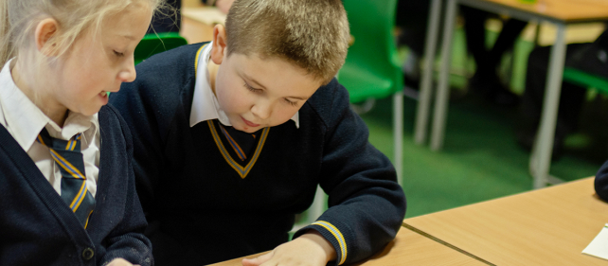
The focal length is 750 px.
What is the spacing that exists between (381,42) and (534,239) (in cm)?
159

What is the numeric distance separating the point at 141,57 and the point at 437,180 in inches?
71.3

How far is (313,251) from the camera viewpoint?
1145mm

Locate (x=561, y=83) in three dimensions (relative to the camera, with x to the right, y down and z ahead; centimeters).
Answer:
(107, -21, 323)

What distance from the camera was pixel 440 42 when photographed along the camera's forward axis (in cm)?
464

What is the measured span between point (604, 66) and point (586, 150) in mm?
715

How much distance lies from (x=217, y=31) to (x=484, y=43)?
11.3ft

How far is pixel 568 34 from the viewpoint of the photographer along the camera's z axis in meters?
6.08

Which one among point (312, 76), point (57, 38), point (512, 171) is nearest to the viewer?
point (57, 38)

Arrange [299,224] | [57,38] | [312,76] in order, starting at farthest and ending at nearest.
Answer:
1. [299,224]
2. [312,76]
3. [57,38]

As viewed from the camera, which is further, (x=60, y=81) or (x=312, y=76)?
(x=312, y=76)

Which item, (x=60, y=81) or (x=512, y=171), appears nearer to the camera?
(x=60, y=81)

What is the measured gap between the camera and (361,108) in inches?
161

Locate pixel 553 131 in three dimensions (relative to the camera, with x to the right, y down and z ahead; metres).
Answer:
(1.05, -0.01, 3.26)

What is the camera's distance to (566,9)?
3.09 meters

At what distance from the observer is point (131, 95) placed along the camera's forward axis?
1.29 meters

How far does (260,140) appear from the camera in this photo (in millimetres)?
1347

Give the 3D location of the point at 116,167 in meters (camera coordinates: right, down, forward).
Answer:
(-0.27, 0.05, 1.06)

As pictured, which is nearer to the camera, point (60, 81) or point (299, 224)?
point (60, 81)

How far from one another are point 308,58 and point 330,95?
233 millimetres

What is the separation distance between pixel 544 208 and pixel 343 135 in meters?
0.42

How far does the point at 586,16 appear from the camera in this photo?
3.04m

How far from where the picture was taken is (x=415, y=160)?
3.47 meters
